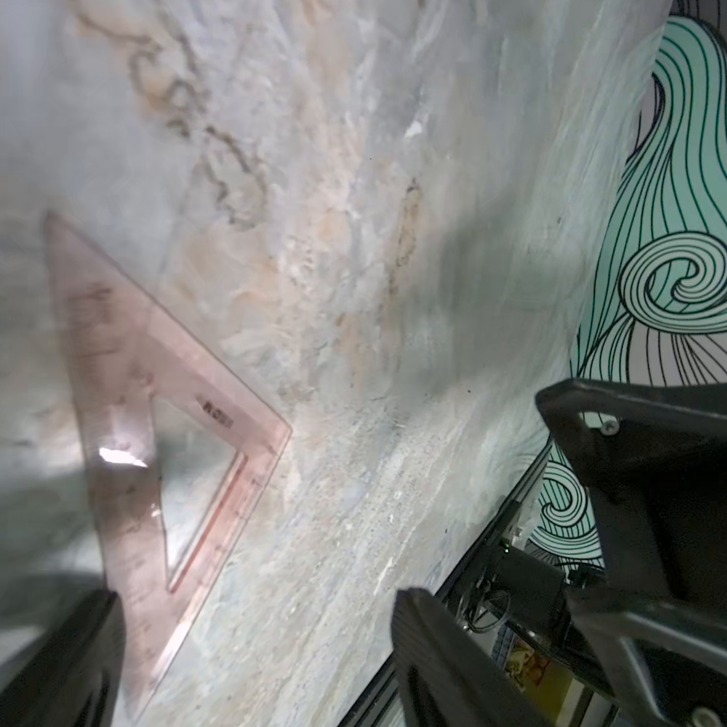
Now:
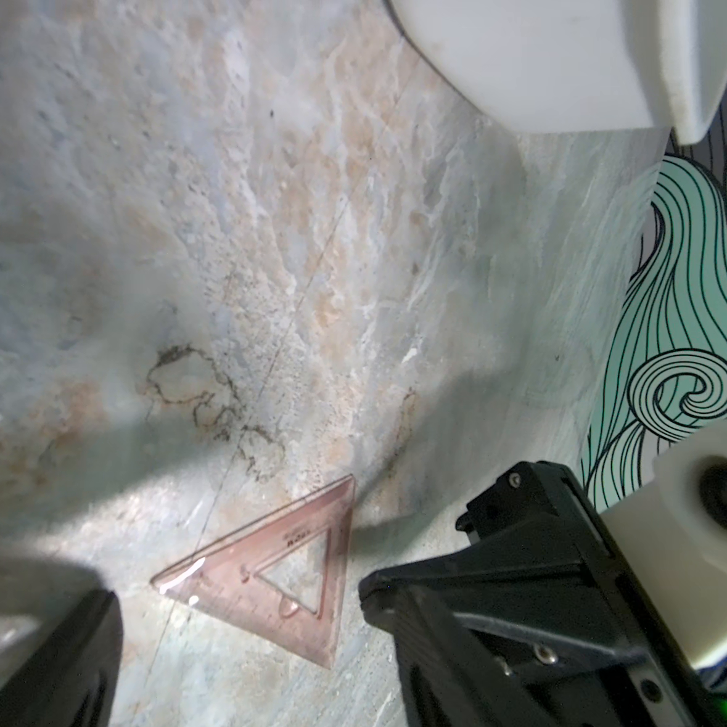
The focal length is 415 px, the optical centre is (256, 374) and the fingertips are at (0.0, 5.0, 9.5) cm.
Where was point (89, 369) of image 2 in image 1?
out of view
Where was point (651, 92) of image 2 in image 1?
out of view
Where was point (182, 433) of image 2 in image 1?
[116, 90]
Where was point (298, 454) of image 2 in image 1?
[283, 208]
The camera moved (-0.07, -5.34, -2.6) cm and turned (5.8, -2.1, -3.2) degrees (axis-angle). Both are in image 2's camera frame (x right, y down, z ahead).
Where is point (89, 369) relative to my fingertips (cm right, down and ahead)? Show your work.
In image 1: out of view, so can't triangulate
Estimated depth ≈ 8.4 cm
Right of the camera = (x − centre x) × depth ÷ focal length = (89 − 256) × 8.4 ÷ 415 = -3.4 cm
Down from the camera = (y − centre y) × depth ÷ focal length = (369 − 374) × 8.4 ÷ 415 = -0.1 cm
Offset = (right, down, depth) − fingertips = (-3.4, -0.1, 8.4) − (0.0, 5.0, 9.5) = (-3.4, -5.1, -1.1) cm
Between the fingers? no
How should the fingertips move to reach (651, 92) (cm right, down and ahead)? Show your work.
In image 1: out of view, so can't triangulate
Estimated depth ≈ 11.2 cm
Right of the camera ≈ 10.7 cm
Down from the camera ≈ -7.1 cm
Offset = (right, down, depth) − fingertips = (10.7, -7.1, 11.2) − (0.0, 5.0, 9.5) = (10.7, -12.1, 1.7) cm
Between the fingers? no
